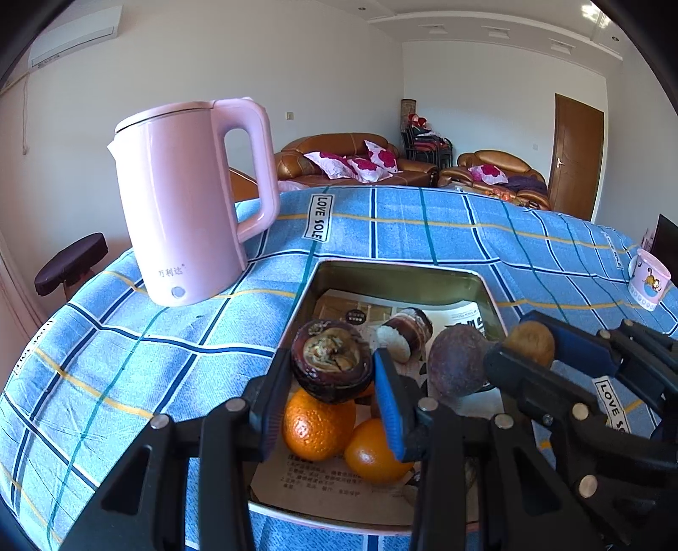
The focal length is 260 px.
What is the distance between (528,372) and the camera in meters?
0.071

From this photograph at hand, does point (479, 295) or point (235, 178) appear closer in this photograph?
point (479, 295)

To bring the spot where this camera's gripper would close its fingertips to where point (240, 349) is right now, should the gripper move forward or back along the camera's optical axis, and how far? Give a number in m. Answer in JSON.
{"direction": "forward", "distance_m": 0.071}

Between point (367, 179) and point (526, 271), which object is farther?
point (367, 179)

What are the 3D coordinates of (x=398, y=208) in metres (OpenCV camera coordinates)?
(0.102, -0.123, 0.370)

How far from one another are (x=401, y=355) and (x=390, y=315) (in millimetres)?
62

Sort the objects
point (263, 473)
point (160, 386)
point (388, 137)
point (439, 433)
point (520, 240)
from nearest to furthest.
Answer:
point (439, 433) → point (263, 473) → point (160, 386) → point (520, 240) → point (388, 137)

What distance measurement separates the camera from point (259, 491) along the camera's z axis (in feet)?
0.362

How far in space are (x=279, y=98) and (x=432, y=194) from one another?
8.312 feet

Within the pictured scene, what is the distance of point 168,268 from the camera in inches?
9.29

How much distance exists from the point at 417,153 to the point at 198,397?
4.110 m

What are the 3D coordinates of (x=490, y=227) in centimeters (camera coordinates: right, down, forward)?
(24.2, -9.5, 33.4)

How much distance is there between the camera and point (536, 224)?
1.101ft

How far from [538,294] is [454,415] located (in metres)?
0.279

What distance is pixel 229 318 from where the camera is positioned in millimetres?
235

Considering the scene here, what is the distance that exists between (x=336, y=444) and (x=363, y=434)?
0.049 feet

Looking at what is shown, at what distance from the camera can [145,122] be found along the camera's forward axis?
15.7cm

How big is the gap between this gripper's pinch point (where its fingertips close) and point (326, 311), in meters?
0.108

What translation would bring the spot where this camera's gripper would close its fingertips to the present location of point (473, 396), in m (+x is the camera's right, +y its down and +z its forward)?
(0.103, 0.042, 0.024)

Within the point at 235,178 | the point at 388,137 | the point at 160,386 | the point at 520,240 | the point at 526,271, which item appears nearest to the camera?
the point at 160,386

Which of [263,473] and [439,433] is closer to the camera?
[439,433]

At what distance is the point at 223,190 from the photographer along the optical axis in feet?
0.831

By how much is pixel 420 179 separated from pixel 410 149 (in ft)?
3.538

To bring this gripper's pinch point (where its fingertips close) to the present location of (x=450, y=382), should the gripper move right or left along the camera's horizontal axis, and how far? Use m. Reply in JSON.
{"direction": "right", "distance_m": 0.074}

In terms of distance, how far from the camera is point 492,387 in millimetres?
154

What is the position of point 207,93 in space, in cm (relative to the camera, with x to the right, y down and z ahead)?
(-104.6, -165.8, 153.6)

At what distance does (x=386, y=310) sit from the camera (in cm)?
23.9
